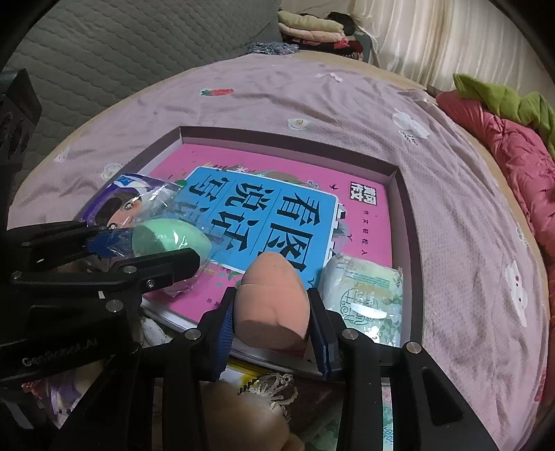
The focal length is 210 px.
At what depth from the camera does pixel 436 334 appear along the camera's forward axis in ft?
0.41

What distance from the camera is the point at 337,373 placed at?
0.06 m

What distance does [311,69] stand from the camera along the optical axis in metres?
0.53

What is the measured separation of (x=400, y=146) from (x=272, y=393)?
341 mm

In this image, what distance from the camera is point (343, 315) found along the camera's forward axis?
11.0cm

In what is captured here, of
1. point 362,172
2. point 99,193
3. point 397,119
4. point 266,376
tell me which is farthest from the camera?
point 397,119

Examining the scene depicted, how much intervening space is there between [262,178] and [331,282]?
0.14 metres

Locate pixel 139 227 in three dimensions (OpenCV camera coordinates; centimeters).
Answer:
(-8.7, -0.7, 12.0)

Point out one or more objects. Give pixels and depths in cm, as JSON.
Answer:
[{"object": "pale tissue pack", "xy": [367, 295], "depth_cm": 11.7}, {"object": "bare orange egg-shaped sponge", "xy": [273, 301], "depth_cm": 9.0}]

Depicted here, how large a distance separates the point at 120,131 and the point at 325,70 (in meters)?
0.63

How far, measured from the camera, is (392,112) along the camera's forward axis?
35.8 centimetres

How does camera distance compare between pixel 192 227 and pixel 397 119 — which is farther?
pixel 397 119

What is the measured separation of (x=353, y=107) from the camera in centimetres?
35.2

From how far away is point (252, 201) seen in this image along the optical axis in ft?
0.65

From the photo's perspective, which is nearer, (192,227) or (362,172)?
(192,227)

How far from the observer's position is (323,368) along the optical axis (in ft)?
0.22

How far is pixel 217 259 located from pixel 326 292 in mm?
85

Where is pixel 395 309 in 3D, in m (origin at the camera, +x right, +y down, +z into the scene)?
(0.074, 0.043, 0.109)
